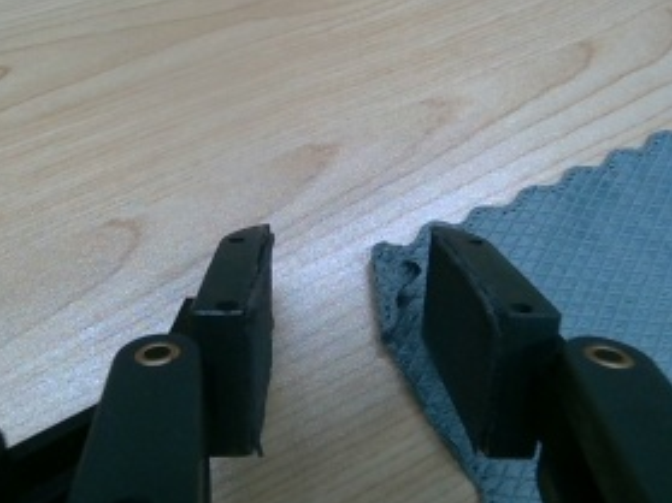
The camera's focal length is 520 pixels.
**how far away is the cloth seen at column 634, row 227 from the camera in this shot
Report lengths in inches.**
5.0in.

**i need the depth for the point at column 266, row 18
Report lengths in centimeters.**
15.1cm.

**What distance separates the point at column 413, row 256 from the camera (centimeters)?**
11.8cm.

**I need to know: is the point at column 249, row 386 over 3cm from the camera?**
Yes.

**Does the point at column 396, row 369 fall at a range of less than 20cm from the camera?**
Yes.

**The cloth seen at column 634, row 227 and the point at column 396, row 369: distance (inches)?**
2.7in.

